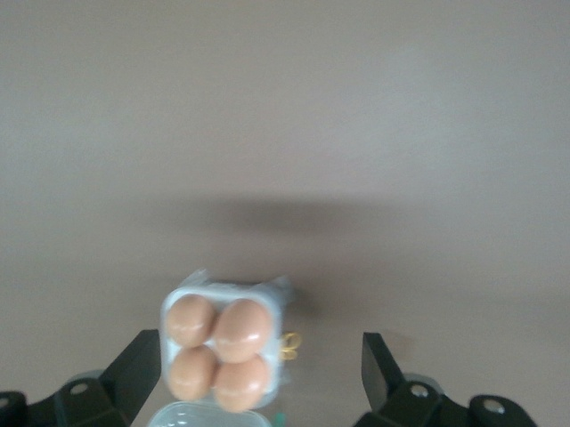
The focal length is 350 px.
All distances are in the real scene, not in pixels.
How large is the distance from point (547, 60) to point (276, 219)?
0.797 ft

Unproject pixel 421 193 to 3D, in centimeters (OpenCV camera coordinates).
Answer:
(11.1, -1.8, 28.4)

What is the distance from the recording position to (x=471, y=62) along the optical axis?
26.6 centimetres

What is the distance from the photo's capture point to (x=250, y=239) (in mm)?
314

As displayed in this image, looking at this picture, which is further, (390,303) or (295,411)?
(295,411)

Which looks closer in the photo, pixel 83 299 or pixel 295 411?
pixel 295 411

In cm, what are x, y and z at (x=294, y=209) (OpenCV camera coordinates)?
(0.6, -0.5, 30.4)

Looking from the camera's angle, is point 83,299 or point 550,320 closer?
point 550,320

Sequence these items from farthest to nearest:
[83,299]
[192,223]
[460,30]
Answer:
1. [83,299]
2. [192,223]
3. [460,30]

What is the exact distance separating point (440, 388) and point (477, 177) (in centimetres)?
18.5

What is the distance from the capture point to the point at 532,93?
0.857ft

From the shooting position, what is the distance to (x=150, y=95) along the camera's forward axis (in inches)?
12.40

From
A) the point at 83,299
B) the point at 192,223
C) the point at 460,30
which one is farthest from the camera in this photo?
the point at 83,299

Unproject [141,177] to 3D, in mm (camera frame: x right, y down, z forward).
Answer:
(-139, -36, 326)

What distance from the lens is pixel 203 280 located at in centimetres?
32.6

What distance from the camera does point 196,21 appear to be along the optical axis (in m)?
0.300

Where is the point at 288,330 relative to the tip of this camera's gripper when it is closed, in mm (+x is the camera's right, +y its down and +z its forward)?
(12, 47, 154)

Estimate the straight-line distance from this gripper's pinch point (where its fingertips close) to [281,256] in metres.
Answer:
0.149

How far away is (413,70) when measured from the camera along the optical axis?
0.274 metres

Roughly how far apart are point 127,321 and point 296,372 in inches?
6.94

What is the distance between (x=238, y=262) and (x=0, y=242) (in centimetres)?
26.3

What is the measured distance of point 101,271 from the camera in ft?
1.133

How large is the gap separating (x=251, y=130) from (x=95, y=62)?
0.165 meters

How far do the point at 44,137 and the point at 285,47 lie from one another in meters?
0.253

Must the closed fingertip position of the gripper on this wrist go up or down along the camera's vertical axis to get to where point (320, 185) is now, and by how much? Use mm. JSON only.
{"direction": "up", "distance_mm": 85}

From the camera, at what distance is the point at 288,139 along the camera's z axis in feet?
0.977

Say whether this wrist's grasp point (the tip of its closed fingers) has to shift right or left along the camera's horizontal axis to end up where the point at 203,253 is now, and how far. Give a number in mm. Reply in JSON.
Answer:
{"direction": "left", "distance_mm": 68}
